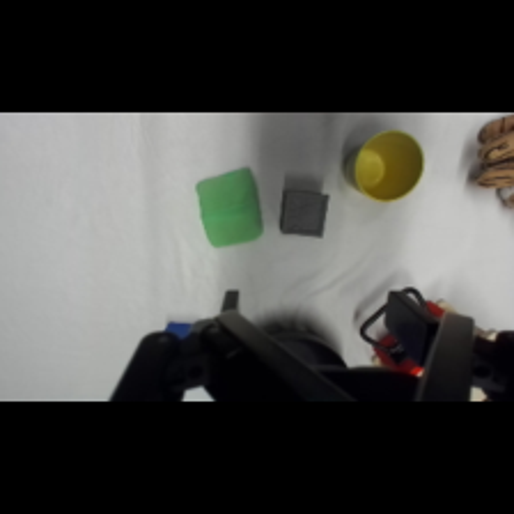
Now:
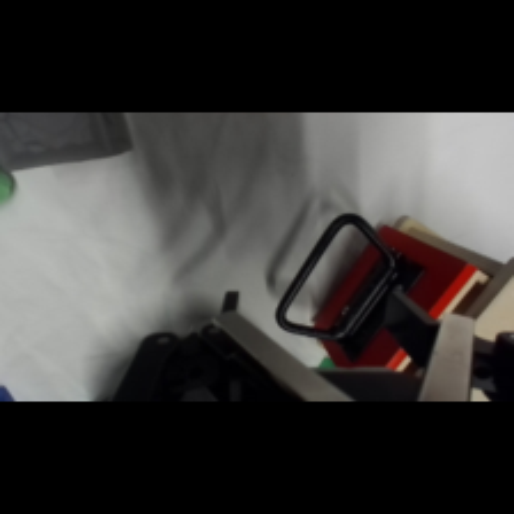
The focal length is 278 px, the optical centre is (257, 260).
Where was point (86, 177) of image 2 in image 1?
[291, 240]
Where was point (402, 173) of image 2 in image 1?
[445, 275]
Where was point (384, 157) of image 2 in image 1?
[435, 265]
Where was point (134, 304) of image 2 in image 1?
[285, 303]
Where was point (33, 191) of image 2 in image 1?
[268, 240]
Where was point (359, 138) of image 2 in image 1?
[423, 253]
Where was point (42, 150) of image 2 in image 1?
[298, 232]
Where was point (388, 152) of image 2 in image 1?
[438, 263]
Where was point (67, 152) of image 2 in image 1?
[307, 235]
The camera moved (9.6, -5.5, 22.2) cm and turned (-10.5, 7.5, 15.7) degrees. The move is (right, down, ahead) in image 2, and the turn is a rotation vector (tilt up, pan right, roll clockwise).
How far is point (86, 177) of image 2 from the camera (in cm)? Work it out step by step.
In image 1: (291, 240)
Lens distortion: small
Corrected for the turn = (291, 240) rotated by (10.5, -7.5, -15.7) degrees = (241, 185)
Parallax in x = 241 - 86 = 155 px
Pixels from centre = 241 - 257 = -16 px
Depth = (focal length × move right - pixels from centre × move ahead) / parallax = (278 × 9.6 - (-16) × 22.2) / 155 = (2668.8 - (-355.2)) / 155 = 3024 / 155 = 19.5 cm
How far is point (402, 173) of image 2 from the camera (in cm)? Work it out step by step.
In image 1: (445, 275)
Lens distortion: small
Corrected for the turn = (445, 275) rotated by (10.5, -7.5, -15.7) degrees = (390, 181)
Parallax in x = 390 - 402 = -12 px
Pixels from centre = 390 - 257 = 133 px
Depth = (focal length × move right - pixels from centre × move ahead) / parallax = (278 × 9.6 - 133 × 22.2) / (-12) = (2668.8 - 2952.6) / (-12) = -283.8 / (-12) = 23.7 cm
